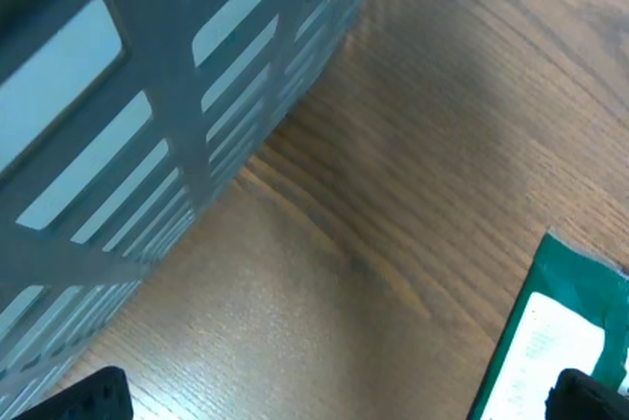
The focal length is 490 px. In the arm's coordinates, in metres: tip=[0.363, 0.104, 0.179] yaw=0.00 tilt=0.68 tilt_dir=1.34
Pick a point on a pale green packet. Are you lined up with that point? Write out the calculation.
Pale green packet: pixel (593, 325)
Spot straight below the gripper: (270, 348)
Gap right in the image ≈ 0.198 m
Gap up in the image ≈ 0.015 m
Image right, in the arm's axes = (cos(yaw), sin(yaw)) = (cos(0.00), sin(0.00)) = (1.000, 0.000)
Image up, in the arm's axes = (-sin(yaw), cos(yaw)) = (0.000, 1.000)
Move = gap right × image right + gap up × image up = 0.198 × (1.000, 0.000) + 0.015 × (0.000, 1.000) = (0.198, 0.015) m
Target = tip + move = (0.363, 0.104) + (0.198, 0.015) = (0.561, 0.119) m
Distance to move = √(0.198² + 0.015²) = 0.199 m
Lined up (within 0.02 m)? 0.199 ≥ 0.02, so no
